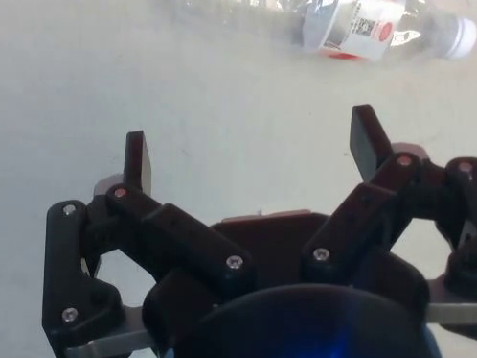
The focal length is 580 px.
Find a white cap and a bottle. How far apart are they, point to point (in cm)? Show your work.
White cap: pixel (465, 41), depth ~ 43.9 cm
Bottle: pixel (352, 15), depth ~ 40.9 cm
Gap in the image plane ~ 9.4 cm
Depth gap = 43.9 - 40.9 = 3.0 cm
Total distance = sqrt(gap in the image plane**2 + depth gap**2) = sqrt(9.4**2 + 3.0**2) = 9.9 cm
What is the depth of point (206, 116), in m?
0.527
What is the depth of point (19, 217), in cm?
60.5
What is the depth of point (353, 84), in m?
0.507
